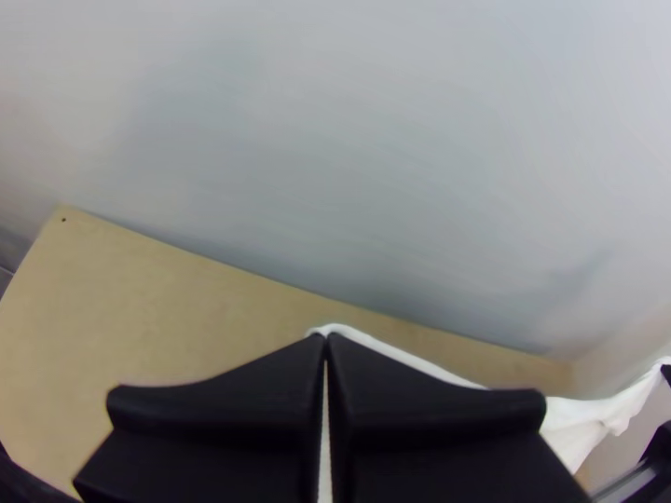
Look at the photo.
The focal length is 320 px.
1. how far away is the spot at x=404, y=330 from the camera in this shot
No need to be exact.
Roughly 51 centimeters
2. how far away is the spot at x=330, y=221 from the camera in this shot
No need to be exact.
Roughly 41 centimeters
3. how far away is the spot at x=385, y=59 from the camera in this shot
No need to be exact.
Roughly 26 centimeters
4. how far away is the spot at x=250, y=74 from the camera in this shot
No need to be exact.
Roughly 27 centimeters
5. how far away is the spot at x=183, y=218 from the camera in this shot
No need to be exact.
Roughly 40 centimeters
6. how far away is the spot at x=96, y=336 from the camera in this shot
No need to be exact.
Roughly 29 centimeters
